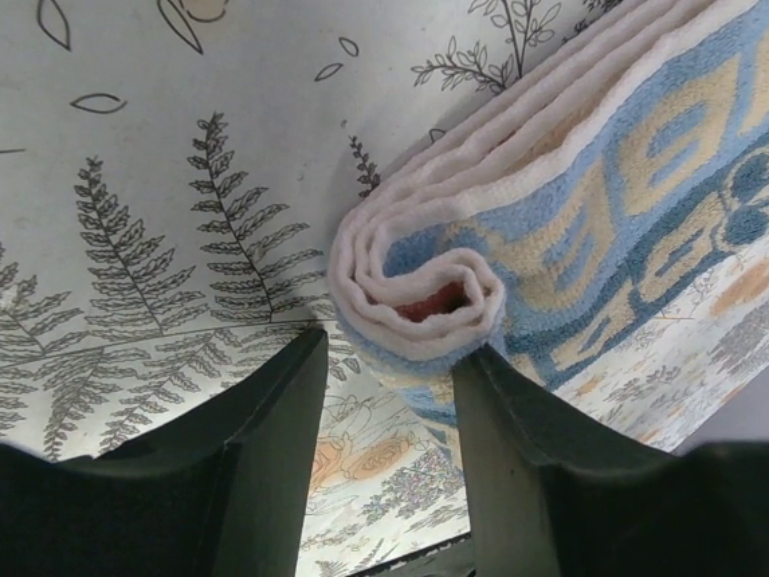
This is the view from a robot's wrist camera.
To grasp the towel near 754,79, the jaws have to slide right.
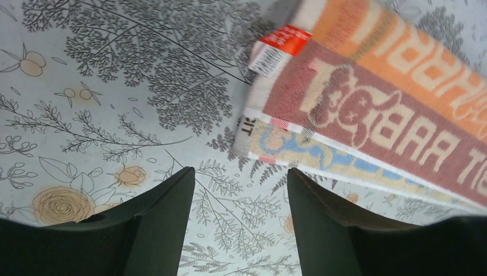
To grasp the red tag near 288,39, the jaws have to slide right.
